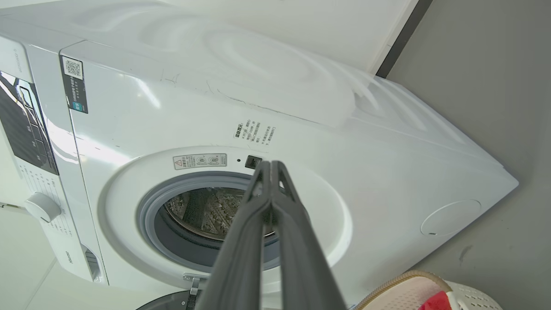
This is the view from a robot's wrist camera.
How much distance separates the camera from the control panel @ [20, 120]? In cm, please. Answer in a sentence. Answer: The distance from the camera to the control panel @ [20, 120] comes out to 28.1 cm.
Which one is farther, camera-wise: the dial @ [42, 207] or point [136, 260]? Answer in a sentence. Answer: In this photo, of the dial @ [42, 207] and point [136, 260], the more distant one is point [136, 260].
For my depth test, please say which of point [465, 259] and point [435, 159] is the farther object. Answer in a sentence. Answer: Between point [465, 259] and point [435, 159], the more distant from the lens is point [465, 259].
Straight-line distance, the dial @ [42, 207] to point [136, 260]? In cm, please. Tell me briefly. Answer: Between the dial @ [42, 207] and point [136, 260], the distance is 22.9 cm.
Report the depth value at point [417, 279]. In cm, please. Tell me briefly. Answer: From the lens, point [417, 279] is about 41.9 cm away.
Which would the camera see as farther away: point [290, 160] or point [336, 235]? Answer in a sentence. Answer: Out of point [290, 160] and point [336, 235], the one further from the camera is point [336, 235].
